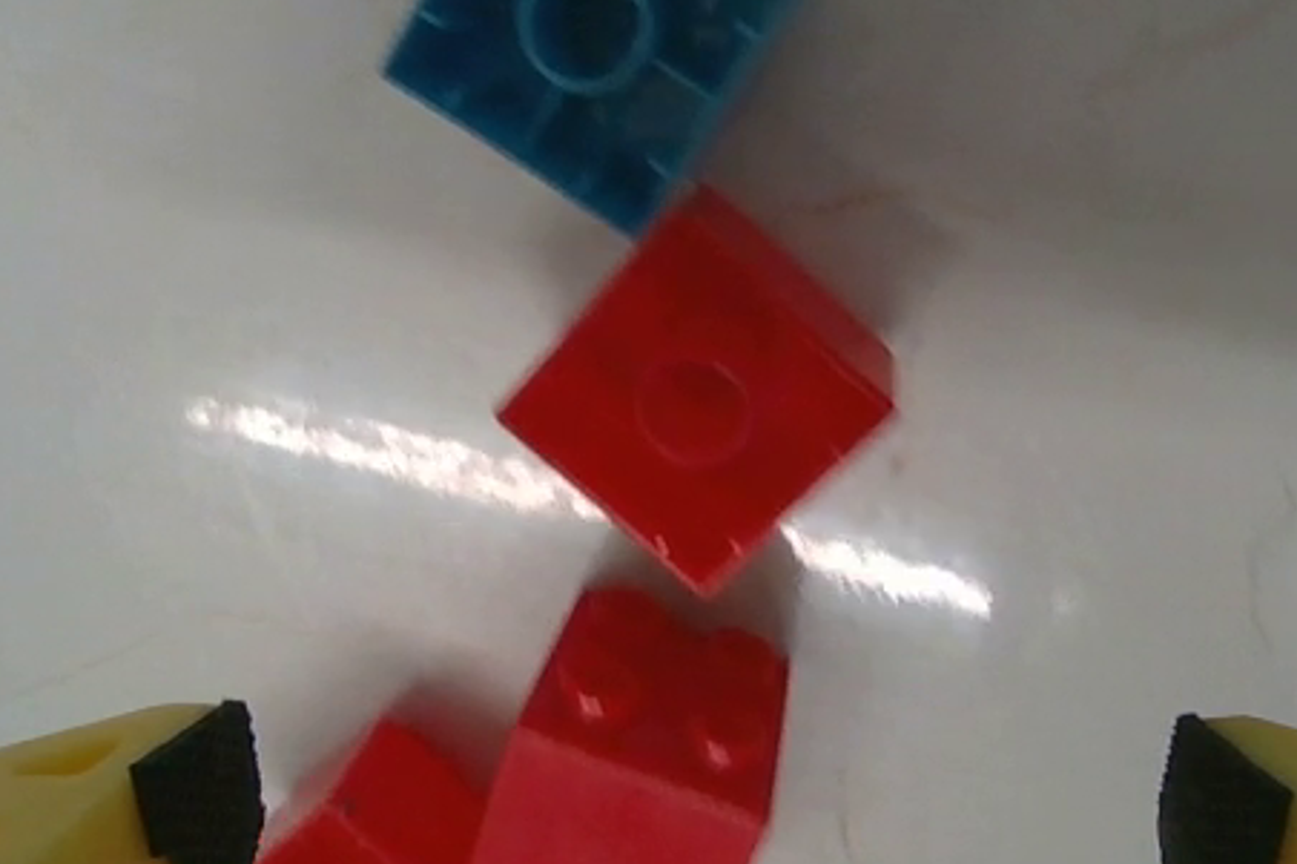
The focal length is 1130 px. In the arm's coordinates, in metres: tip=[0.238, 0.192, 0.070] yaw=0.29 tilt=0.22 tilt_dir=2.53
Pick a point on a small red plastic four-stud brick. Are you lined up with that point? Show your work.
Small red plastic four-stud brick: pixel (710, 388)
Spot straight below the gripper: (751, 574)
Error right in the image ≈ -0.005 m
Error up in the image ≈ 0.021 m
Image right, in the arm's axes = (cos(yaw), sin(yaw)) = (cos(0.29), sin(0.29)) = (0.958, 0.286)
Image up, in the arm's axes = (-sin(yaw), cos(yaw)) = (-0.286, 0.958)
Move = error right × image right + error up × image up = -0.005 × (0.958, 0.286) + 0.021 × (-0.286, 0.958) = (-0.011, 0.019) m
Target = tip + move = (0.238, 0.192) + (-0.011, 0.019) = (0.227, 0.211) m
Distance to move = √((-0.011)² + 0.019²) = 0.022 m
Lined up (within 0.02 m)? 0.022 ≥ 0.02, so no
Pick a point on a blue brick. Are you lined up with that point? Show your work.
Blue brick: pixel (589, 30)
Spot straight below the gripper: (751, 574)
Error right in the image ≈ -0.018 m
Error up in the image ≈ 0.059 m
Image right, in the arm's axes = (cos(yaw), sin(yaw)) = (cos(0.29), sin(0.29)) = (0.958, 0.286)
Image up, in the arm's axes = (-sin(yaw), cos(yaw)) = (-0.286, 0.958)
Move = error right × image right + error up × image up = -0.018 × (0.958, 0.286) + 0.059 × (-0.286, 0.958) = (-0.034, 0.051) m
Target = tip + move = (0.238, 0.192) + (-0.034, 0.051) = (0.204, 0.243) m
Distance to move = √((-0.034)² + 0.051²) = 0.061 m
Lined up (within 0.02 m)? 0.061 ≥ 0.02, so no
